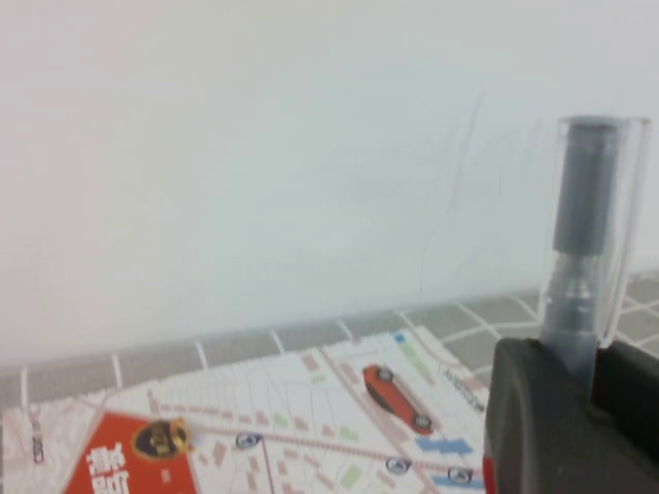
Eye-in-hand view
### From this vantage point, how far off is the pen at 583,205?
It's roughly 4.3 inches from the lens.

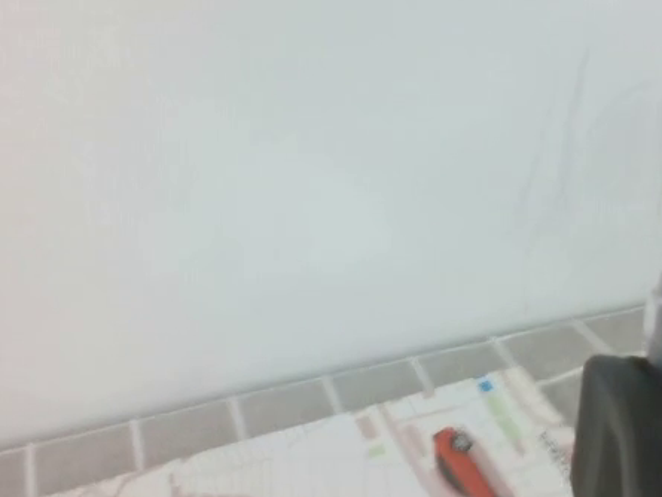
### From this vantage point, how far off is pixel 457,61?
It's roughly 16.3 inches from the lens.

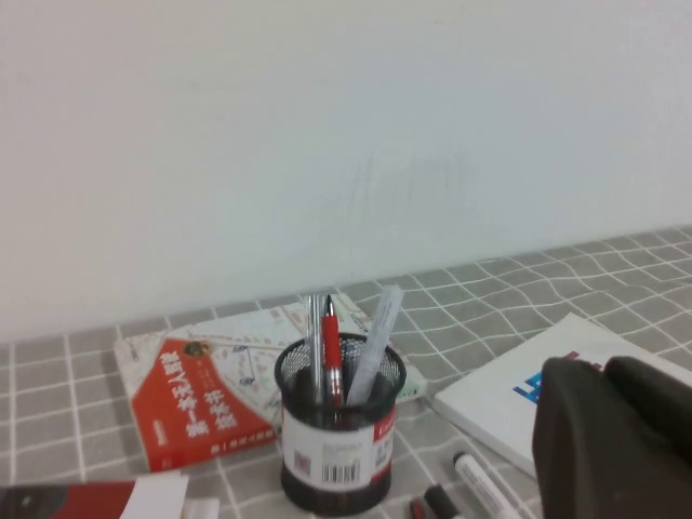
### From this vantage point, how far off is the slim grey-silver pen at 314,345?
It's roughly 18.4 inches from the lens.

